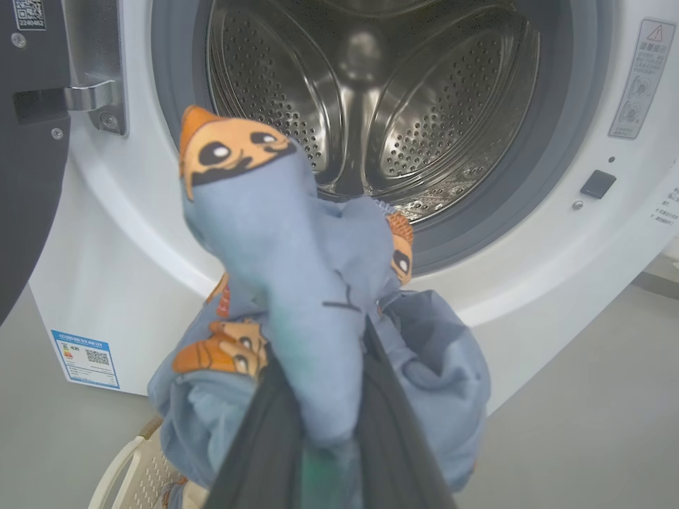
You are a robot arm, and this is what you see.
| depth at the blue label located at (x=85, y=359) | 0.401 m |
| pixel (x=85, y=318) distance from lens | 0.357 m |
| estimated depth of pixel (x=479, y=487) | 0.504 m |
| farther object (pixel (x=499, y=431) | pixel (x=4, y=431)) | Pixel (x=499, y=431) |
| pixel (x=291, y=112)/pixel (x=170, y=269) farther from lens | Pixel (x=291, y=112) |
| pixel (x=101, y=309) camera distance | 0.347 m |
